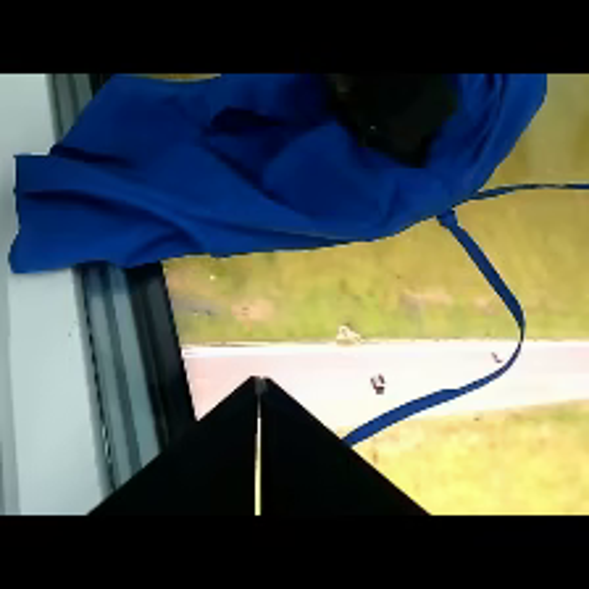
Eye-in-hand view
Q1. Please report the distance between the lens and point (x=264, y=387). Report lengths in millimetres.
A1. 158

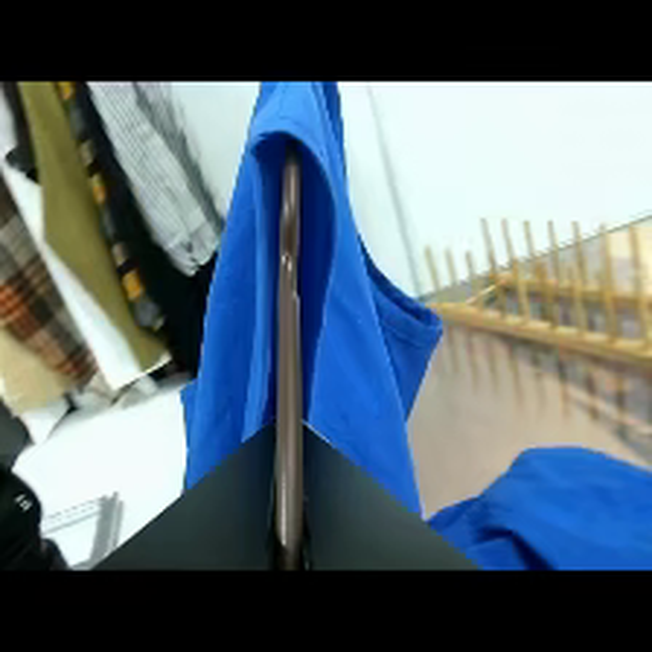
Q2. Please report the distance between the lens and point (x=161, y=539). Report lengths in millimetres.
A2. 111

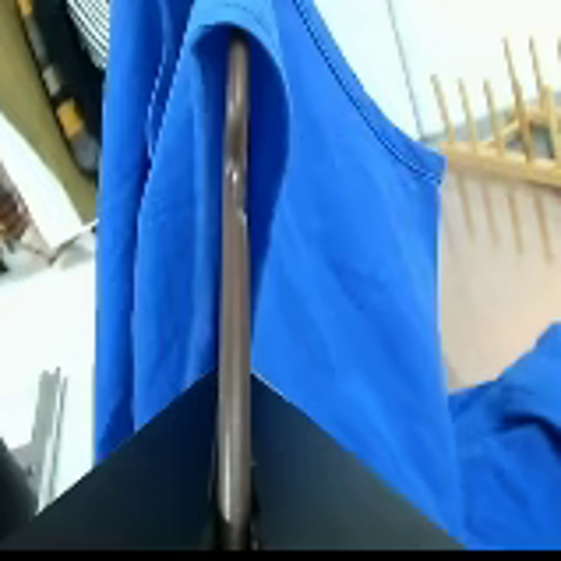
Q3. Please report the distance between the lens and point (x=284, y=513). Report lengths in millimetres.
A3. 103

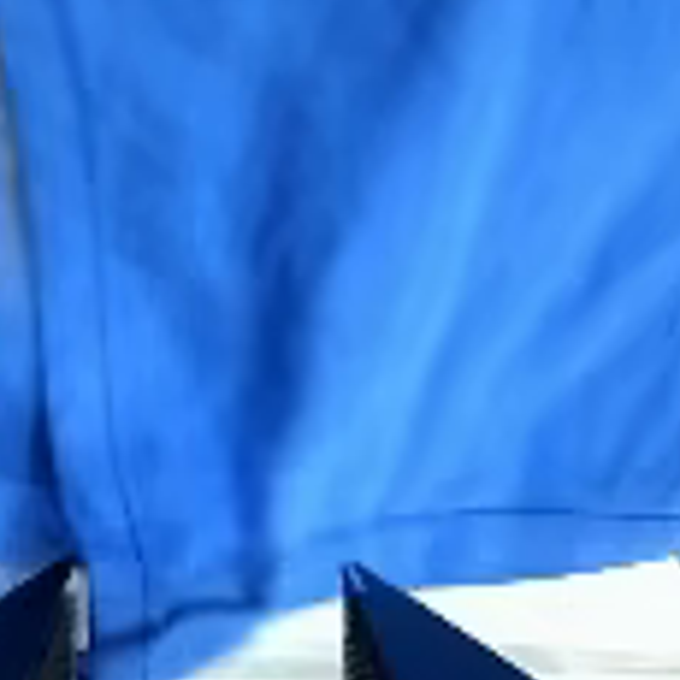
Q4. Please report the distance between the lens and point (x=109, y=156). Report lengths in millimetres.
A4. 142

